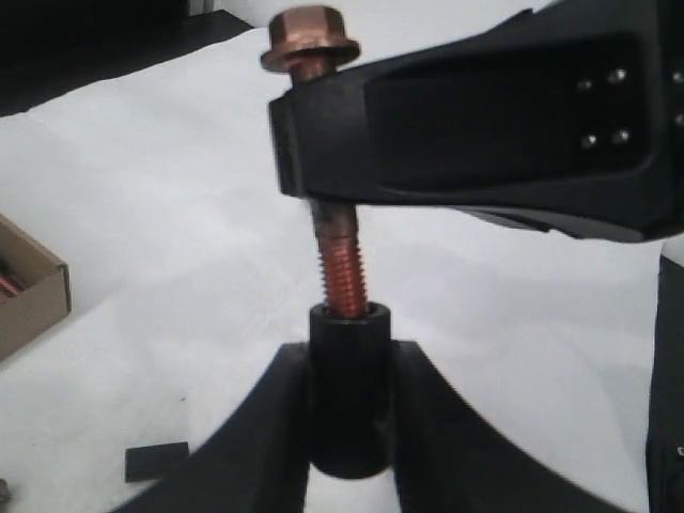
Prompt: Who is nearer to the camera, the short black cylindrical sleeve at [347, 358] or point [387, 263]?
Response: the short black cylindrical sleeve at [347, 358]

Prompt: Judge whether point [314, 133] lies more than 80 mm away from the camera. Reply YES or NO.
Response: YES

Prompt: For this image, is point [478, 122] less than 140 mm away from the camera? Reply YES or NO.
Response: YES

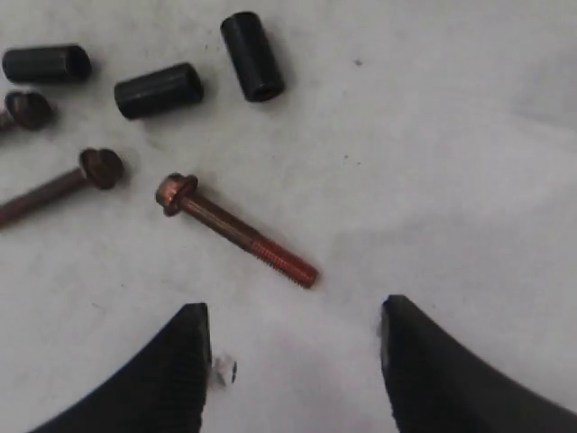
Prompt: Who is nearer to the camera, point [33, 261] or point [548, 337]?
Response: point [548, 337]

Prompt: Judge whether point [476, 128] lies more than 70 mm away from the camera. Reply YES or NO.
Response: YES

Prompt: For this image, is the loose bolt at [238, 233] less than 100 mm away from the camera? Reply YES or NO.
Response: NO

